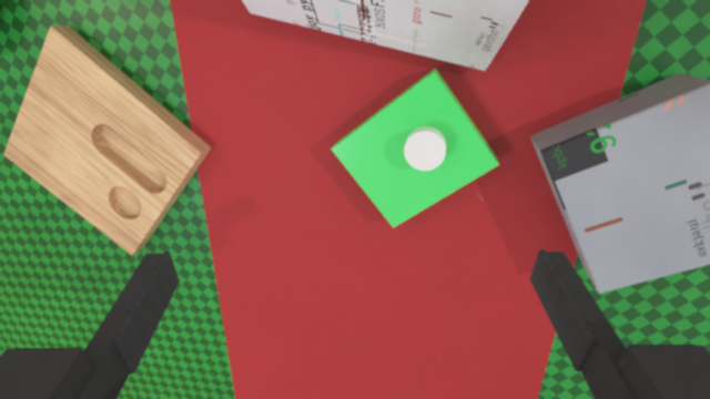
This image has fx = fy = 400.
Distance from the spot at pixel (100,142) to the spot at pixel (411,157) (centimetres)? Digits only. 21.1
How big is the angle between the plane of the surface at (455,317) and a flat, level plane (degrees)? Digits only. 0
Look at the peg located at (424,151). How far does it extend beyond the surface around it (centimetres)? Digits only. 1.0
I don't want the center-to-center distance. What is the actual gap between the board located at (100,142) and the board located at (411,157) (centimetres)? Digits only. 8.6
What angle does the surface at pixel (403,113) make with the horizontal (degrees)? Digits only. 0
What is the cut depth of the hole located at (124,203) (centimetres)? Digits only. 0.6
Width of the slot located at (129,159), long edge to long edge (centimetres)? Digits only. 2.4
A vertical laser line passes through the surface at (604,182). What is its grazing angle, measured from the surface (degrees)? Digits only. 90
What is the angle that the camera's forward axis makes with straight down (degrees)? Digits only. 27
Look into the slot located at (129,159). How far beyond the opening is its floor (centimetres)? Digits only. 0.9
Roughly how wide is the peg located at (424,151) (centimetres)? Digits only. 2.1
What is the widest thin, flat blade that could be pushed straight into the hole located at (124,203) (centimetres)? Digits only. 2.6
